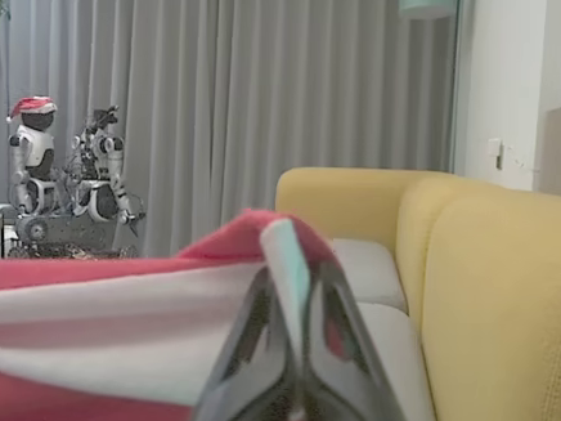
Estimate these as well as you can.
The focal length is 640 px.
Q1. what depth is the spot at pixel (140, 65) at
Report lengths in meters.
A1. 4.031 meters.

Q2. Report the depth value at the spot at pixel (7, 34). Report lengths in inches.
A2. 163.8 inches.

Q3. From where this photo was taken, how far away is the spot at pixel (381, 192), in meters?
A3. 2.942 meters.

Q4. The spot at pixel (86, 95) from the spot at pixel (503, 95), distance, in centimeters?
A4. 273.3 centimeters.

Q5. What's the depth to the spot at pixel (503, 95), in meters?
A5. 2.312 meters.

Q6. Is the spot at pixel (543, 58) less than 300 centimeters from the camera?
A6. Yes.

